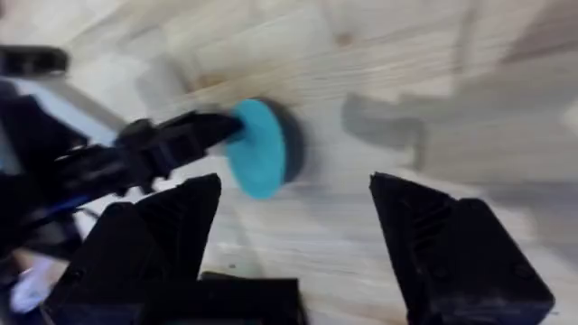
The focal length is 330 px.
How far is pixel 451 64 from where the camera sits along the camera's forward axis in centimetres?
26.5

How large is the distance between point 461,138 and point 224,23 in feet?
0.901

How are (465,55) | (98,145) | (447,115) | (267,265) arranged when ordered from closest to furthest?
1. (465,55)
2. (447,115)
3. (98,145)
4. (267,265)

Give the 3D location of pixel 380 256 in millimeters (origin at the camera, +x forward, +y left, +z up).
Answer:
(362, -96, -109)

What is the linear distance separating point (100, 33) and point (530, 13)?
54.3 centimetres

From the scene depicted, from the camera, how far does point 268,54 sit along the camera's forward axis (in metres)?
0.355

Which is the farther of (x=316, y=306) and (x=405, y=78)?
(x=316, y=306)

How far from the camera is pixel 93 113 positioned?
0.341 m

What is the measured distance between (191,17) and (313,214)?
0.278 m

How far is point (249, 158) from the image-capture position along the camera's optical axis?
0.404 metres

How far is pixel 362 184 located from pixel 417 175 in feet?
0.189

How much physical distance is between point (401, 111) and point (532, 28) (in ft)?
0.357

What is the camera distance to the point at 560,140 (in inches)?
9.56

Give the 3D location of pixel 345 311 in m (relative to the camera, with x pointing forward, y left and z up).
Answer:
(0.418, -0.066, -0.195)

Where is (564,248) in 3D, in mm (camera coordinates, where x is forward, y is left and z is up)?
(263, -217, -73)

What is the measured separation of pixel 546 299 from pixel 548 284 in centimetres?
23.7

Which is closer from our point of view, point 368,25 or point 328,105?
point 368,25

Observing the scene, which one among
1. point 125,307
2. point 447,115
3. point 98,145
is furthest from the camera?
point 98,145

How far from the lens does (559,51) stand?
0.228 meters

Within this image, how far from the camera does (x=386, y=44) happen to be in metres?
0.287

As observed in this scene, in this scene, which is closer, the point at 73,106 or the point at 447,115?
the point at 447,115

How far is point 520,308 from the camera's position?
99mm

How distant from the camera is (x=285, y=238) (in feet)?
1.422
